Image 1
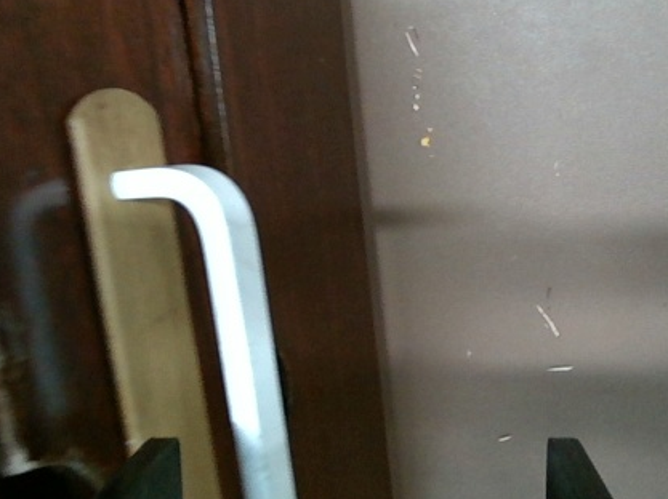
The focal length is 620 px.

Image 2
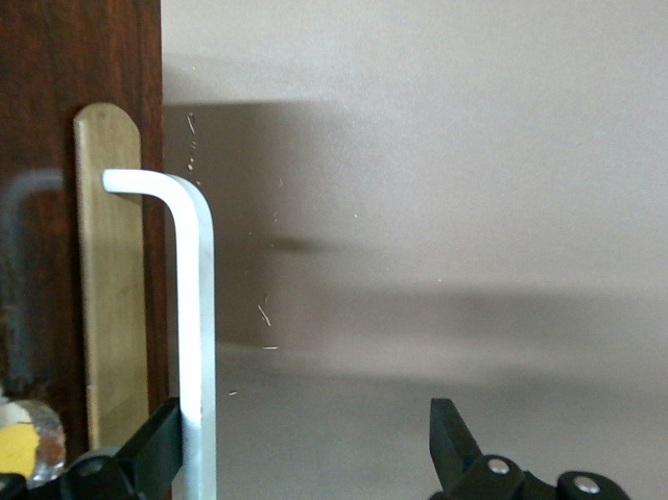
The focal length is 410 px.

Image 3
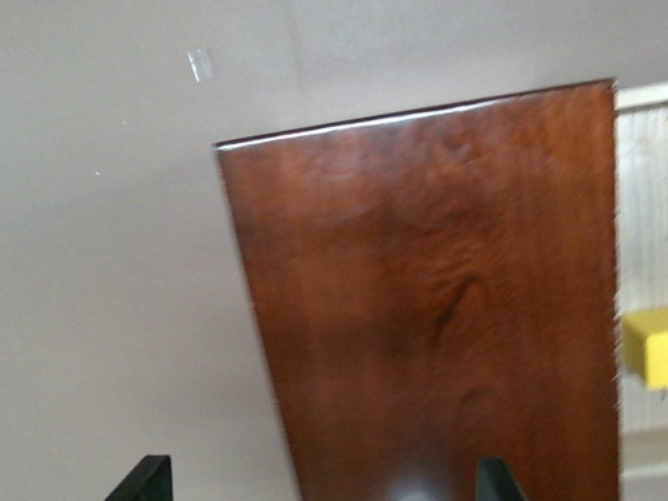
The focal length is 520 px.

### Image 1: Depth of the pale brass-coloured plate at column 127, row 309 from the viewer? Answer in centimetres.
16.3 cm

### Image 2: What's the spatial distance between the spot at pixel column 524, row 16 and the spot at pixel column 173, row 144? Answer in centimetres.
24.0 cm

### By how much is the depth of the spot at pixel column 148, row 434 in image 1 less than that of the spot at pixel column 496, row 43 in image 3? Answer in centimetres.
33.3 cm

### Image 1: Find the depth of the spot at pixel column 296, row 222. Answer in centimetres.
23.8 cm

